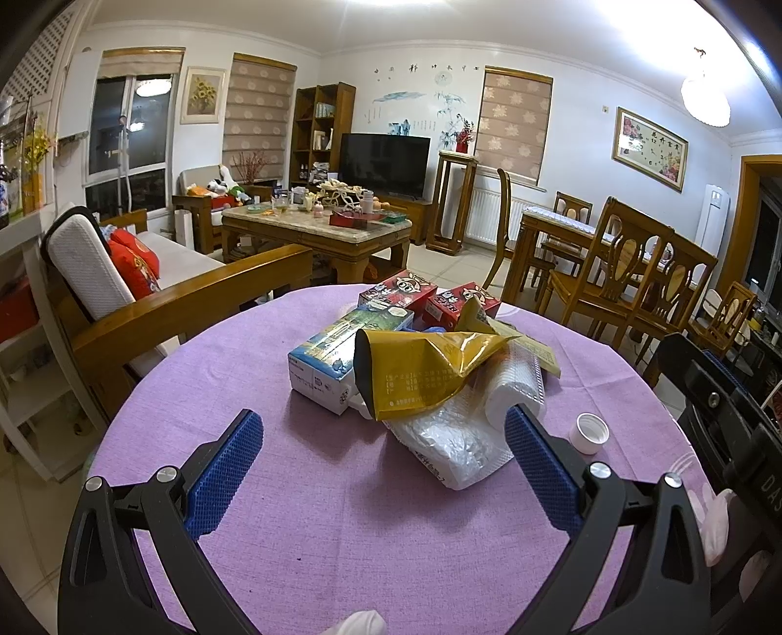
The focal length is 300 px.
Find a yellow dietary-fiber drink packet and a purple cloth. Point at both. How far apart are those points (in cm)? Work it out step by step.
Yellow dietary-fiber drink packet: pixel (405, 373), depth ≈ 18.4 cm
Purple cloth: pixel (337, 523), depth ≈ 13.9 cm
Difference in the image plane ≈ 8.8 cm
Depth difference = 18.4 - 13.9 = 4.5 cm
Distance = sqrt(difference in the image plane^2 + depth difference^2) = sqrt(8.8^2 + 4.5^2) = 9.9 cm
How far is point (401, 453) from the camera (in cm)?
18.7
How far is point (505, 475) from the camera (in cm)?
17.7
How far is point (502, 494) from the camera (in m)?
0.164
